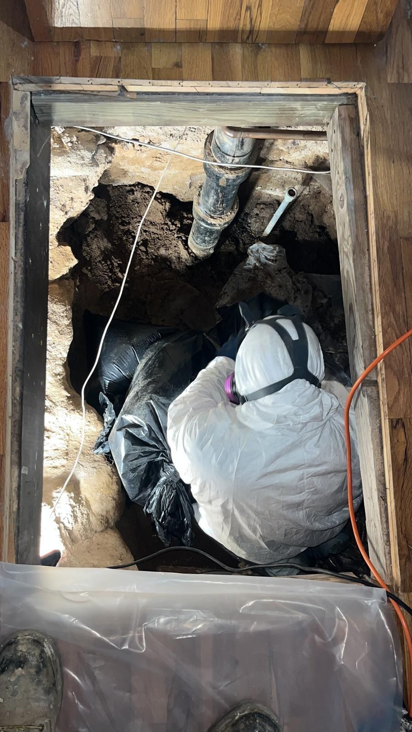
How wide is the copper pipe located at <275, 133>, so I know how far to open the claw?
A: 0.03 m B: 0.05 m

A

Order the black plastic bag located at <151, 432> and the respirator mask by distance to the camera: which is closest?
A: the respirator mask B: the black plastic bag

A

I'd like the distance from the camera to the copper pipe located at <275, 133>.
A: 3.37 m B: 7.37 m C: 0.71 m D: 1.54 m

D

